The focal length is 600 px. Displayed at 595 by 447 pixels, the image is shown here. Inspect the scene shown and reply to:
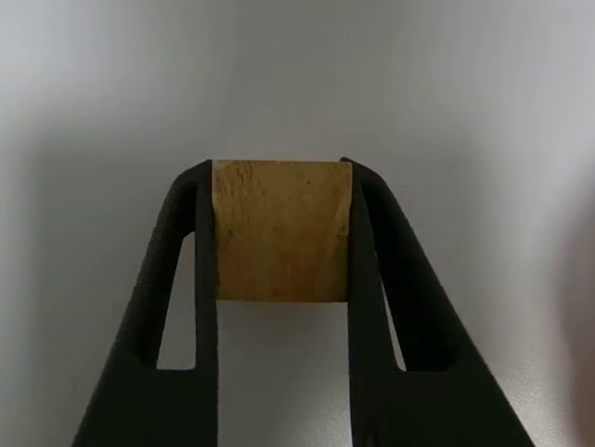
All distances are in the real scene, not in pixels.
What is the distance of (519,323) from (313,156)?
60 mm

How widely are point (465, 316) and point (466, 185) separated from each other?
0.030m

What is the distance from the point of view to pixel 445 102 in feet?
0.462

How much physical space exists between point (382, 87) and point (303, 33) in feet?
0.072

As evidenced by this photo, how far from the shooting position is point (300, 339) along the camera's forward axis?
0.139 metres

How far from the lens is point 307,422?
14.0 centimetres

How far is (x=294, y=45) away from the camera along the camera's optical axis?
0.137 meters

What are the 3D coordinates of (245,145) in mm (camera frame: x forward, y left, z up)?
(137, 12, 18)

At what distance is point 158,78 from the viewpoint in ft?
0.445

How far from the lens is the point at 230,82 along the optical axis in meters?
0.137

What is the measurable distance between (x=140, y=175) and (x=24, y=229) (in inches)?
1.21

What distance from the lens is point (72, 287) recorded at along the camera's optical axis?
13.6cm

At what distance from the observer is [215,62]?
0.136m

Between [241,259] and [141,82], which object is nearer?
[241,259]

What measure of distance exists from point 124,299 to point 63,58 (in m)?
0.059

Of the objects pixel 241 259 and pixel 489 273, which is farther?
pixel 489 273

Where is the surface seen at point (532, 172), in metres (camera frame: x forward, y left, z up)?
(0.143, -0.052, 0.012)

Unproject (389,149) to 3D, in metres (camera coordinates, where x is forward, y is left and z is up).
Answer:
(0.140, -0.021, 0.017)

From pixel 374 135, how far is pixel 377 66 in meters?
0.016

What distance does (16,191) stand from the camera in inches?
5.29
